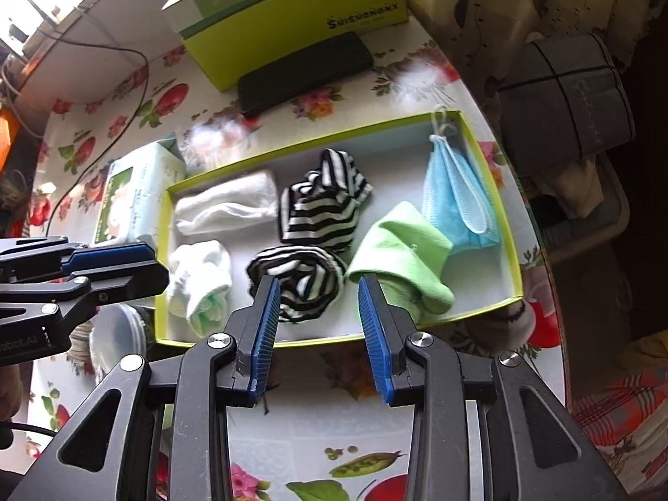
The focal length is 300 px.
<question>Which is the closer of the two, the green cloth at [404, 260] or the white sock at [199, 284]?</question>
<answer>That's the green cloth.</answer>
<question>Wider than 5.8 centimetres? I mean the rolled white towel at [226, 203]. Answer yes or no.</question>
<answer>No</answer>
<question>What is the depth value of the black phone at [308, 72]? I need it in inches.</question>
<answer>Close to 12.4 inches.</answer>
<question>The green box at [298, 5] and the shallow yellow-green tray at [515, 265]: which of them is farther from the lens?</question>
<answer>The green box lies farther out.</answer>
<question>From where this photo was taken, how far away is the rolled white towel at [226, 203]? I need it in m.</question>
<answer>The camera is 0.252 metres from the rolled white towel at [226, 203].</answer>
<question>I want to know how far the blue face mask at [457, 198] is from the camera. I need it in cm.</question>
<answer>Looks like 18.6 centimetres.</answer>
